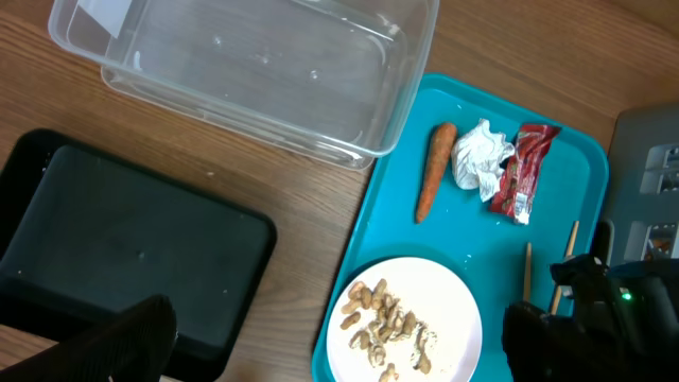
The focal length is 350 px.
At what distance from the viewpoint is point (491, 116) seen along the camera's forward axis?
448 millimetres

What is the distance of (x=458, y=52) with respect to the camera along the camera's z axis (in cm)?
45.0

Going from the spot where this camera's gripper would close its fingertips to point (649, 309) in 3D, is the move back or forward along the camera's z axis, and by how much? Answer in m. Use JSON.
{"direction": "forward", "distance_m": 0.155}

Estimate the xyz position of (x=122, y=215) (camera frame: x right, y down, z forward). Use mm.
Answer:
(-239, 26, 376)

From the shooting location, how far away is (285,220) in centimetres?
40.5

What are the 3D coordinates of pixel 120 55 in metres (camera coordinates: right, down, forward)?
(-0.240, -0.149, 0.373)

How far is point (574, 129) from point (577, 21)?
16.1cm

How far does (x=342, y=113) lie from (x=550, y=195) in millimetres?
298

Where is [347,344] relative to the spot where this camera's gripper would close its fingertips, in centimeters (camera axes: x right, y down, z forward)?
(0.9, 14.5, 30.8)

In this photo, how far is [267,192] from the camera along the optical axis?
1.324 feet

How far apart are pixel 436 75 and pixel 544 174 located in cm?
19.8

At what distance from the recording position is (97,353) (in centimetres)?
6.5

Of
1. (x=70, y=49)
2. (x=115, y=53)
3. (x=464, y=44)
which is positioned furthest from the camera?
(x=464, y=44)

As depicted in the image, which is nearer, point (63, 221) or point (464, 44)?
point (63, 221)

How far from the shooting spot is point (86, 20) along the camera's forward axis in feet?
1.026

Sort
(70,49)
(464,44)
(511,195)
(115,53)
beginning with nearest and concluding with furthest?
(70,49), (115,53), (511,195), (464,44)

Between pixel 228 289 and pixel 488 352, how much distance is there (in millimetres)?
330

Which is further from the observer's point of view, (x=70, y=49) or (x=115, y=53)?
(x=115, y=53)

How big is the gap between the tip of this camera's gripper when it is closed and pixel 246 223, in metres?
0.319

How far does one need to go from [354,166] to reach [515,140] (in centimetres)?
21.6

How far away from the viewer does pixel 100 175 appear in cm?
37.4

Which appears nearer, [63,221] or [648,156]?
[63,221]

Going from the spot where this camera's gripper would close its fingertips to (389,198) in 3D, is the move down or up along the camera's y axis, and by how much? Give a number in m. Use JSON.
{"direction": "up", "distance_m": 0.025}

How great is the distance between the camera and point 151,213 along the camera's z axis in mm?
381

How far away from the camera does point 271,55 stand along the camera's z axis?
40.8cm

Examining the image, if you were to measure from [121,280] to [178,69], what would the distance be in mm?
244

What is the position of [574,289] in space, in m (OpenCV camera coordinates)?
(0.235, 0.097, 0.342)
